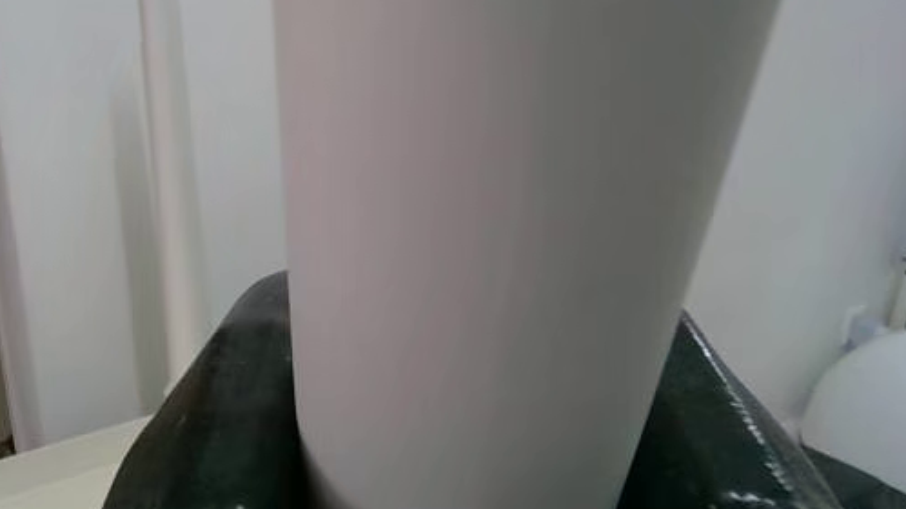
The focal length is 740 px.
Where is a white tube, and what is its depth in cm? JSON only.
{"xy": [166, 73], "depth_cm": 46.1}
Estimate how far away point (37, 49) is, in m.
0.508
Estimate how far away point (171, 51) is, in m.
0.459
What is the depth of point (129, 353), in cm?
60.6
